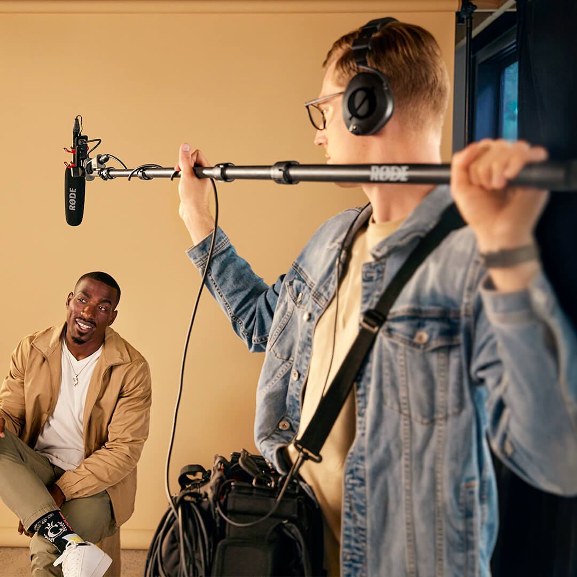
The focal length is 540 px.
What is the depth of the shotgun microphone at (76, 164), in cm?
156.1
